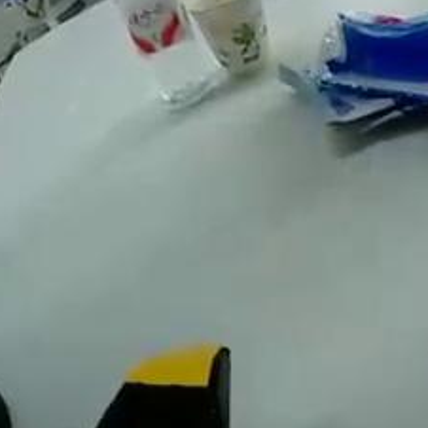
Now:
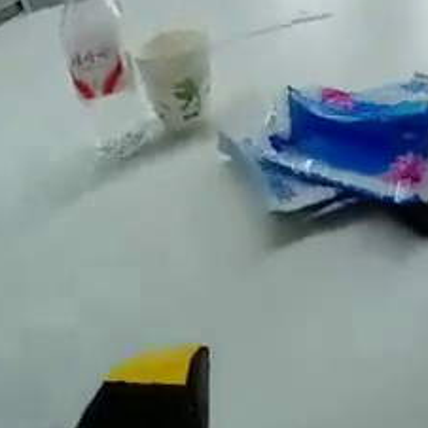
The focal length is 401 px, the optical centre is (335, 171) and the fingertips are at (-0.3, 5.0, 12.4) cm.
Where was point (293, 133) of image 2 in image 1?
[349, 56]
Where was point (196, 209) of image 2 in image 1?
[259, 138]
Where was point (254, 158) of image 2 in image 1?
[313, 83]
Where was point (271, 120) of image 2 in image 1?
[327, 46]
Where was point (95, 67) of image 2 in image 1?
[152, 23]
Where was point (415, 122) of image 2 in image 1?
out of view
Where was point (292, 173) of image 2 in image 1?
[350, 89]
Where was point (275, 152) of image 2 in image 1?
[332, 74]
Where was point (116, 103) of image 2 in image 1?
[177, 54]
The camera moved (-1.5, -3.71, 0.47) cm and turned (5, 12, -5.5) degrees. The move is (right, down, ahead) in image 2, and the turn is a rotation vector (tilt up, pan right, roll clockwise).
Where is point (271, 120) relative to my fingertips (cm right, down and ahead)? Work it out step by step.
Match in image 1: (327, 46)
Lens distortion: too large to triangulate
Estimated depth ≈ 31.8 cm
Right of the camera ≈ -5.1 cm
Down from the camera ≈ -4.2 cm
From the fingertips = (right, down, depth) - fingertips = (-5.1, -4.2, 31.8) - (-0.3, 5.0, 12.4) = (-4.8, -9.2, 19.4) cm
Between the fingers? no
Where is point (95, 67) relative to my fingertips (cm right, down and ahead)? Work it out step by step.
Match in image 1: (152, 23)
Lens distortion: too large to triangulate
Estimated depth ≈ 26.2 cm
Right of the camera ≈ -18.5 cm
Down from the camera ≈ -8.1 cm
From the fingertips = (right, down, depth) - fingertips = (-18.5, -8.1, 26.2) - (-0.3, 5.0, 12.4) = (-18.2, -13.1, 13.8) cm
Between the fingers? no
